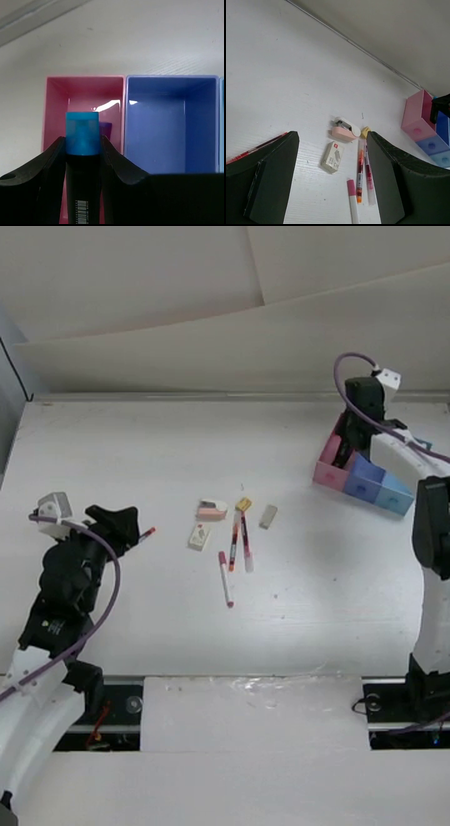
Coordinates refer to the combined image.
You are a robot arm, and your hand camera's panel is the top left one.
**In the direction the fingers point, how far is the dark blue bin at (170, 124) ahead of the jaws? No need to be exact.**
about 5 cm

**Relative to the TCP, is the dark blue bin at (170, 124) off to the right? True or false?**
true

